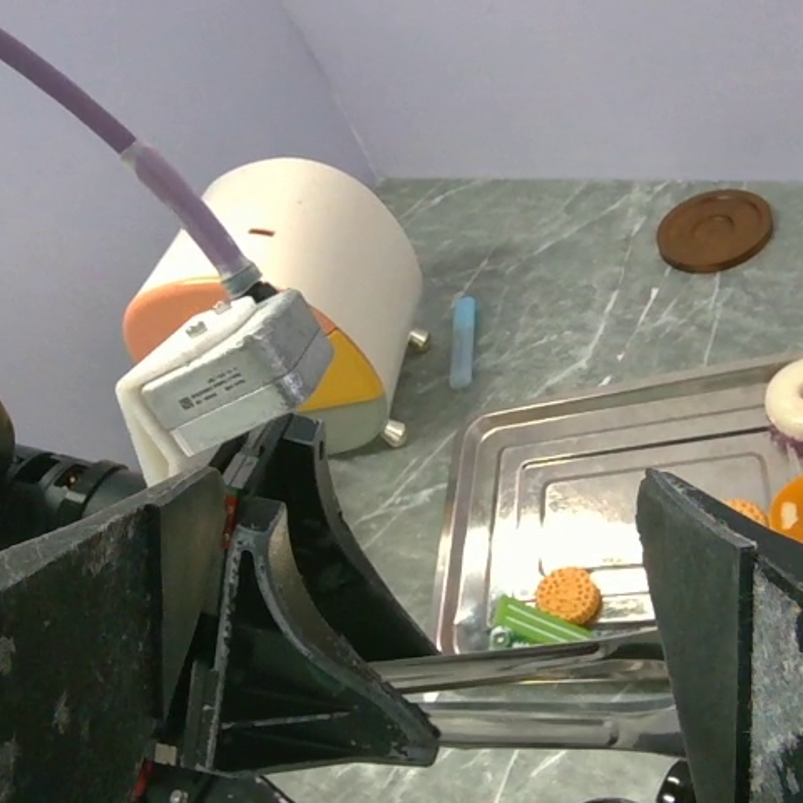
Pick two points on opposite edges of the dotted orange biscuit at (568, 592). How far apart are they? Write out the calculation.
True span: about 4.8 cm
Edge pixels: (540, 581), (599, 605)
Span in the image = sqrt((599 - 540)^2 + (605 - 581)^2) = 64 px
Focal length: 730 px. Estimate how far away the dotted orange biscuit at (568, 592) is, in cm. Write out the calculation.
Distance = focal length * true span / span in the image = 730 * 4.8 / 64 = 54.8 cm
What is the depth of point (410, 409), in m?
0.75
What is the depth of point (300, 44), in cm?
96.3
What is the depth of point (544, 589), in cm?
55.1
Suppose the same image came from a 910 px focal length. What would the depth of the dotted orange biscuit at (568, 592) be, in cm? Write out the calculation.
Distance = focal length * true span / span in the image = 910 * 4.8 / 64 = 68.2 cm
